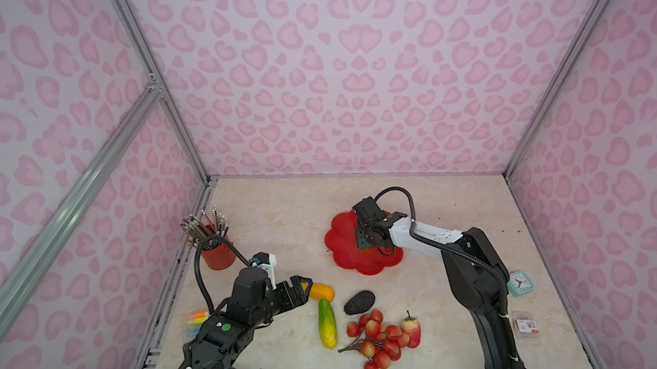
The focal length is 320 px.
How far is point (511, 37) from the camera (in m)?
0.885
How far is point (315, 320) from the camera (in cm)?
87.5
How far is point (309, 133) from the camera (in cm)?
112.3
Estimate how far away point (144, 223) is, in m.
0.927
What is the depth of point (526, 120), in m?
1.087
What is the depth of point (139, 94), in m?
0.892
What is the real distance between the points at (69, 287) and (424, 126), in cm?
106.1
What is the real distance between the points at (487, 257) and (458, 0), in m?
0.672
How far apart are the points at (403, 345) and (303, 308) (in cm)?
29.1
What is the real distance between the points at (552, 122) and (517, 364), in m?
0.772
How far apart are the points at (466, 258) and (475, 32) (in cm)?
66.7
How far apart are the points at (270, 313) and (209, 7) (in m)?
0.783
